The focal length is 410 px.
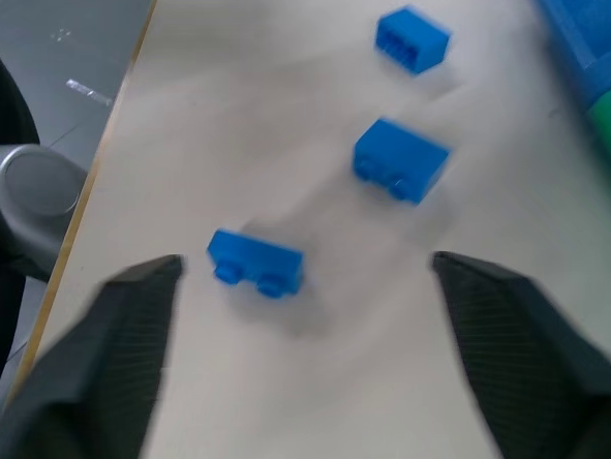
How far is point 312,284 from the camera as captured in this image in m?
0.148

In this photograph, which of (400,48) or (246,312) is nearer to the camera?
(246,312)

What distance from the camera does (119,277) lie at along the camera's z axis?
7.7 centimetres

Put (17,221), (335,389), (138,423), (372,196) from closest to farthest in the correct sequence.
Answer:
(138,423) → (335,389) → (372,196) → (17,221)

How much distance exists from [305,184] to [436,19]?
13.3 centimetres

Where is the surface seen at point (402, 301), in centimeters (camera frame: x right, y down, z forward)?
(3.3, 2.5, 14.2)

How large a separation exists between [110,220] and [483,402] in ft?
0.480

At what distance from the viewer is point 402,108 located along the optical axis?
7.65 inches

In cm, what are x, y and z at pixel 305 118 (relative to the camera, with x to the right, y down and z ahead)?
(0.0, -5.2, 19.1)

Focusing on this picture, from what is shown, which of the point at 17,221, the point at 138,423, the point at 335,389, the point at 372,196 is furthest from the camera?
the point at 17,221

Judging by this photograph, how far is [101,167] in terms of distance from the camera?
177mm

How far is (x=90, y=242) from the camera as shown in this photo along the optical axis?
0.158 meters

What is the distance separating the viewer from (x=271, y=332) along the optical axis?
139 millimetres

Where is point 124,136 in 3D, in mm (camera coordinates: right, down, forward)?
(-84, -43, 186)

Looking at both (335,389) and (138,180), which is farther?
(138,180)

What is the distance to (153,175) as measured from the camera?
0.176m

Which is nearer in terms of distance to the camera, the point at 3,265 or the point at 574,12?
the point at 574,12

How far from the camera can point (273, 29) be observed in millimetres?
225

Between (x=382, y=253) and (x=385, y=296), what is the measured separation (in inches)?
0.68

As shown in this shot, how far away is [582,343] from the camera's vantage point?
2.51 inches

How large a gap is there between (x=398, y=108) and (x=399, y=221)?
0.064m

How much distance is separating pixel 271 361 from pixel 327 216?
0.061m
